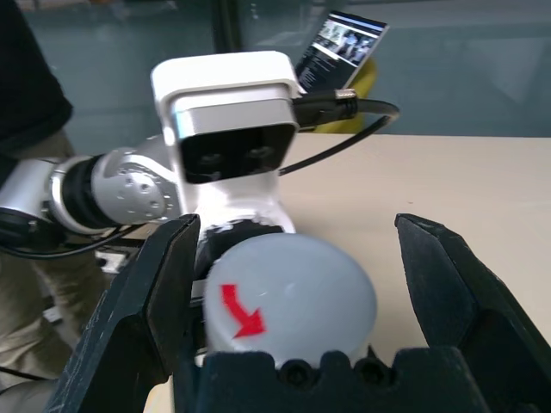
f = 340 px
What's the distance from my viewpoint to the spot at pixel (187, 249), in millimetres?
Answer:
Close to 106mm.
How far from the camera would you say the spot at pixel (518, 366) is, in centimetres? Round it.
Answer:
Roughly 7cm from the viewpoint.
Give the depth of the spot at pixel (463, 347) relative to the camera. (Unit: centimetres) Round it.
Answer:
8cm from the camera.
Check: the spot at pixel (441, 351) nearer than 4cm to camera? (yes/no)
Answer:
no
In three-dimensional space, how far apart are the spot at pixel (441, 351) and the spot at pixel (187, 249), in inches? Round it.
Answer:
3in or so.
